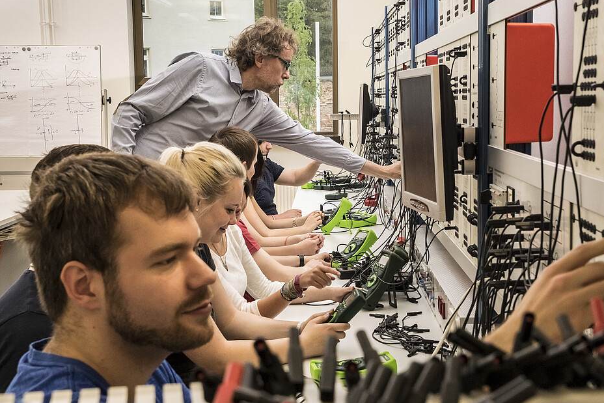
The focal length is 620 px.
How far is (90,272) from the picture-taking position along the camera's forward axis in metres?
0.86

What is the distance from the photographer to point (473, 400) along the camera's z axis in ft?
1.43

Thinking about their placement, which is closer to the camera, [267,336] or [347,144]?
[267,336]

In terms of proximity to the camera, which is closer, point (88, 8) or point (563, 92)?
point (563, 92)

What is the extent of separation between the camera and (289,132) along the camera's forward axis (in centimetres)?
313

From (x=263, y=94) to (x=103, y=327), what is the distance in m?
2.30

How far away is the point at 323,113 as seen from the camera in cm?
579

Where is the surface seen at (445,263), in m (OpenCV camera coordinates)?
(0.52, 0.22, 2.23)

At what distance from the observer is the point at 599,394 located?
0.43 metres

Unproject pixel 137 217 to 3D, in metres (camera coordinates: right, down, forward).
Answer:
(-0.23, 0.02, 0.87)

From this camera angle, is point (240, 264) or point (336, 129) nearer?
point (240, 264)

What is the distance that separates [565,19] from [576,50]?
1.19m

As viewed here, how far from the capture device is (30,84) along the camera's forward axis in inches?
208

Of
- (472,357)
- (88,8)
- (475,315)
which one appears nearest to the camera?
(472,357)

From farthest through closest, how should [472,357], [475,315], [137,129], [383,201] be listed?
[383,201] > [137,129] > [475,315] > [472,357]

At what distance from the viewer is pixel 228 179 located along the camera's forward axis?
186 centimetres

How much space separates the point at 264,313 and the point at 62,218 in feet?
3.99

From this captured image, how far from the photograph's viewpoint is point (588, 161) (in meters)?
1.02

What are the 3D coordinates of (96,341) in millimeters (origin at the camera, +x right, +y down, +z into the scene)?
(-297, 203, 891)

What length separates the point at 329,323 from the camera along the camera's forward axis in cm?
163

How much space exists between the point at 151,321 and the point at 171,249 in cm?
10

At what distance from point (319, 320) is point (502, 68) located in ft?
2.62

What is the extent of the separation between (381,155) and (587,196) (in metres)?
2.78
